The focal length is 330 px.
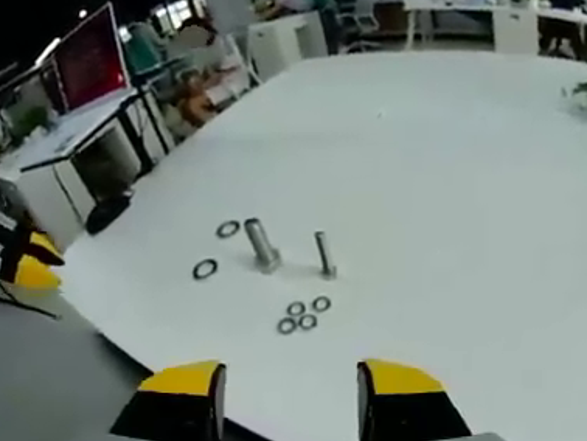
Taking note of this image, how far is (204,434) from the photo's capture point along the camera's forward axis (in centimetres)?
6.7

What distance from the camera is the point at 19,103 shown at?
3240mm

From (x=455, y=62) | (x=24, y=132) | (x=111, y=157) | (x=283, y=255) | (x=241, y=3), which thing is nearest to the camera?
(x=283, y=255)

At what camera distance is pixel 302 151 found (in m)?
0.595

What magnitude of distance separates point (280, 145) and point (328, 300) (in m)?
0.389

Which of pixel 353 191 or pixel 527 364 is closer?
pixel 527 364

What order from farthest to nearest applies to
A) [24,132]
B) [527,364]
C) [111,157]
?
[24,132], [111,157], [527,364]

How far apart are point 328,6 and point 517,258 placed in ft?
14.091

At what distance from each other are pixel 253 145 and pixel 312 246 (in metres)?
0.351

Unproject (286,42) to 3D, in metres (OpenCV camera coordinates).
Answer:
(-0.059, -2.005, 3.330)

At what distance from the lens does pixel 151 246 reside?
1.594ft

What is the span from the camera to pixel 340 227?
1.342 feet

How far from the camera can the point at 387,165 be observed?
0.488 meters

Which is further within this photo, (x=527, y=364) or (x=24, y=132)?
(x=24, y=132)

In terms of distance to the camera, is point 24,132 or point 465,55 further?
point 24,132

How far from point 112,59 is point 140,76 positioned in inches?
56.10

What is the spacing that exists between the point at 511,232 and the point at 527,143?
0.760 ft

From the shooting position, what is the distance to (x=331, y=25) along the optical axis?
3743 mm

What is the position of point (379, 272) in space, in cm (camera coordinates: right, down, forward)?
(9.1, 5.5, 33.7)

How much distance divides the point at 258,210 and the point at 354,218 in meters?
0.147

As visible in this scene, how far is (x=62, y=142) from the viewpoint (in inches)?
24.56

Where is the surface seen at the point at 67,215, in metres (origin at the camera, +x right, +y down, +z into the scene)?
(-1.528, -0.036, 1.853)

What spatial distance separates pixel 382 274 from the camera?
33.5 cm
